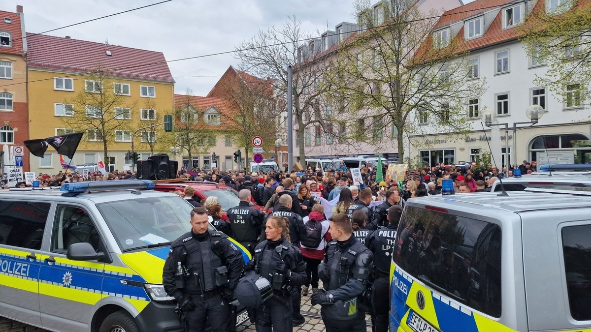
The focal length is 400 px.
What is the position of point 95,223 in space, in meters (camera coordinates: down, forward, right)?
(0.61, 4.23, -2.11)

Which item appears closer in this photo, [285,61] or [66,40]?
[285,61]

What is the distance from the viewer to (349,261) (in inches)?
147

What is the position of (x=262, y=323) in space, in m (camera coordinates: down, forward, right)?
(1.52, 3.87, -0.32)

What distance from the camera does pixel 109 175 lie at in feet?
64.3

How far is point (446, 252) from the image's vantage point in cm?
254

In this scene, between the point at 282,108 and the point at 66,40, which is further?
the point at 66,40

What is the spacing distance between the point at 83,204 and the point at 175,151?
3662cm

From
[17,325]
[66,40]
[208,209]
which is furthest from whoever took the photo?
[66,40]

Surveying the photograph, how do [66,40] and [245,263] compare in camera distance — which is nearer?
[245,263]

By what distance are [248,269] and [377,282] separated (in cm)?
152

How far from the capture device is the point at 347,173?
16.3m

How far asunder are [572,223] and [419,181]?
8.68m

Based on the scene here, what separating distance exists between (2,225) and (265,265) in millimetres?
3671

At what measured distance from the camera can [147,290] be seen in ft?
12.4

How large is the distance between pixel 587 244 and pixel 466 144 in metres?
29.7

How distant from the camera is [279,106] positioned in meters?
26.8

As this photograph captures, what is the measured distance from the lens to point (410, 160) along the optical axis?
24297 mm

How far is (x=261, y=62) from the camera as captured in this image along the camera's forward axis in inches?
988

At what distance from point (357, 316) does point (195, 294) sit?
1.52 m

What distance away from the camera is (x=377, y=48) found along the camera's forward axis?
67.1ft

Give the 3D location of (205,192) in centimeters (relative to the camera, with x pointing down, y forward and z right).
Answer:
(59, 914, -205)

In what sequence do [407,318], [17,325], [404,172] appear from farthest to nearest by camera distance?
[404,172] > [17,325] > [407,318]
